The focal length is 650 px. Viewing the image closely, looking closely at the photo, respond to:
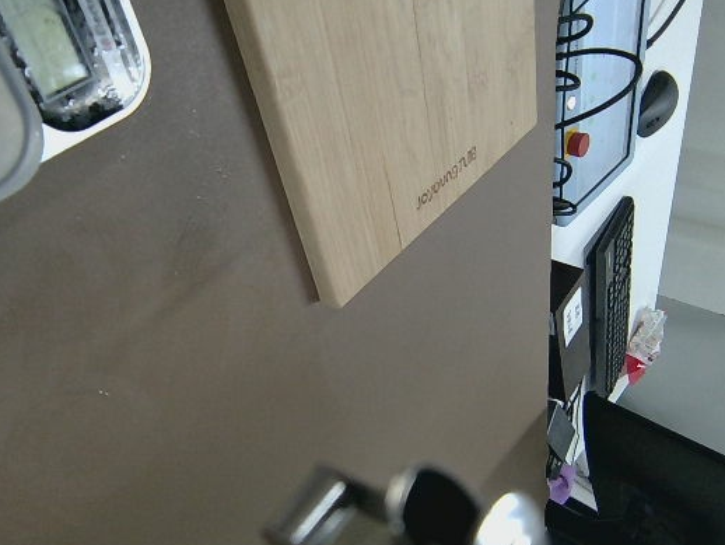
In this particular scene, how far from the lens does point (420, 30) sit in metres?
0.372

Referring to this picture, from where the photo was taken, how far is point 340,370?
17.51 inches

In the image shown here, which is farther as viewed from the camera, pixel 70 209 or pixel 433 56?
pixel 433 56

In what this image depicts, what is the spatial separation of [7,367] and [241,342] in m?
0.128

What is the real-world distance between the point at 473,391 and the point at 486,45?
0.332 metres

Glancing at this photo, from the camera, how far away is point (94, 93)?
0.234m

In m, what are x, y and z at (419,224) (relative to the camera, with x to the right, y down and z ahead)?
(0.037, -0.031, 0.433)

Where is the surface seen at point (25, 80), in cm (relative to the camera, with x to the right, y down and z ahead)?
(-11.3, -6.4, 21.4)

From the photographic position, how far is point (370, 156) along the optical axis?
37.2 cm

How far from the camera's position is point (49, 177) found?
251 millimetres

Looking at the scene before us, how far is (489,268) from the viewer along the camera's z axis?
0.568m

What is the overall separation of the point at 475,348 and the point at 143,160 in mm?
396

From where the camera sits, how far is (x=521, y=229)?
1.943 ft

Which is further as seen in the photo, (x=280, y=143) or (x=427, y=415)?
(x=427, y=415)

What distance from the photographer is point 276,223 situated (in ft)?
1.161

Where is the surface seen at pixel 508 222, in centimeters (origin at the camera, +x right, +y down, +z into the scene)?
(12.6, -4.3, 56.8)

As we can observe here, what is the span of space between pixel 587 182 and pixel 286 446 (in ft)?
2.006

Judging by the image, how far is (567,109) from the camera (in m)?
0.747

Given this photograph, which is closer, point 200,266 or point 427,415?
point 200,266

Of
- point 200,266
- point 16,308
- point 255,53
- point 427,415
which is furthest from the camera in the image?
point 427,415

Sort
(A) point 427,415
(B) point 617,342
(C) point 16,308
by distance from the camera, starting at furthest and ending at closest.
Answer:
(B) point 617,342
(A) point 427,415
(C) point 16,308

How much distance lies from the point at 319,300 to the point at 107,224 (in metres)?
0.157

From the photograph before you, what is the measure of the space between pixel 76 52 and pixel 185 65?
0.063 meters
